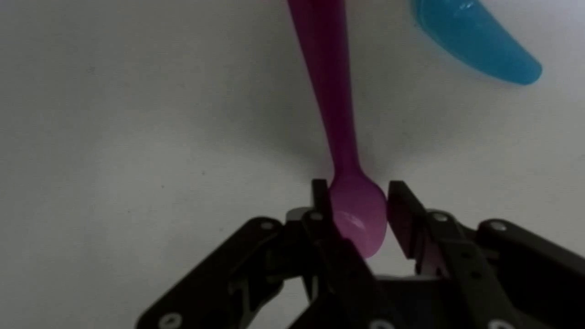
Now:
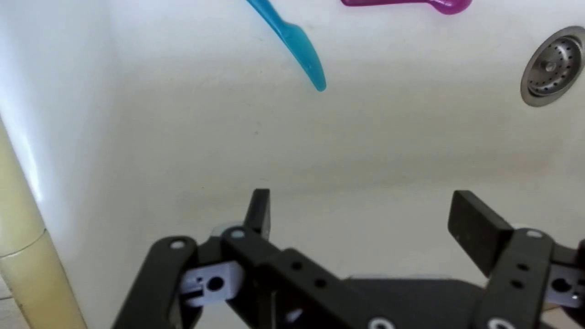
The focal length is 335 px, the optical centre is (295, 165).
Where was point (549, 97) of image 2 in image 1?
out of view
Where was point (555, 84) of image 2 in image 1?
out of view
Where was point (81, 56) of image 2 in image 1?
out of view
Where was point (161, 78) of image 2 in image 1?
out of view
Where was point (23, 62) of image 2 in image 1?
out of view
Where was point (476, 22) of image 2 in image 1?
out of view
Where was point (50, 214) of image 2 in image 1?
out of view
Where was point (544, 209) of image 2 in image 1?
out of view
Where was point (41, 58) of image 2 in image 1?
out of view
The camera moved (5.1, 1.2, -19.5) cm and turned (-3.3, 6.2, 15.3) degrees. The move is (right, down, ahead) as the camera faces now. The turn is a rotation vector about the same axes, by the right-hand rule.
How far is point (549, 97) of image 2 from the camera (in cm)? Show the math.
Match in image 1: out of view, so can't triangulate
Estimated depth ≈ 47.1 cm
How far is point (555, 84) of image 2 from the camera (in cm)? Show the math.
Match in image 1: out of view, so can't triangulate
Estimated depth ≈ 46.2 cm
